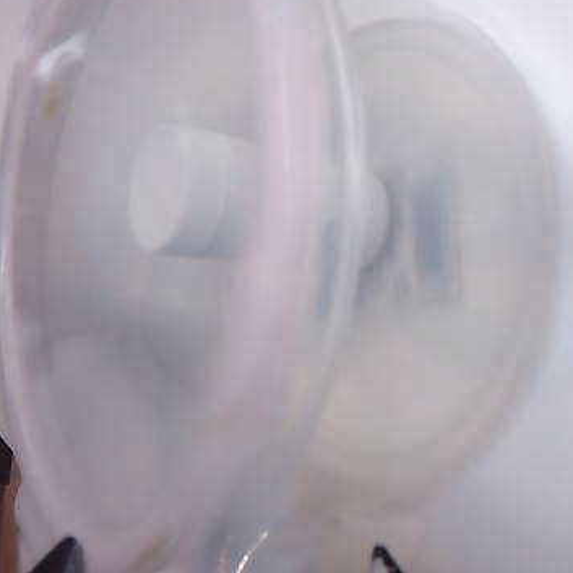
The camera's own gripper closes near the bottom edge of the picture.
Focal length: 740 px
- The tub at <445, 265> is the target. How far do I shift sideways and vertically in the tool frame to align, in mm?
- 49 millimeters right, then 25 millimeters down
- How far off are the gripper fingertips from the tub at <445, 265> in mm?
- roughly 123 millimeters
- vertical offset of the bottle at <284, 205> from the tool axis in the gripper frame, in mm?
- 23 millimeters up
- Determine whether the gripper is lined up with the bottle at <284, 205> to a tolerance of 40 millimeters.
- yes
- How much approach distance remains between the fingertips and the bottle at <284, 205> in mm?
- roughly 52 millimeters
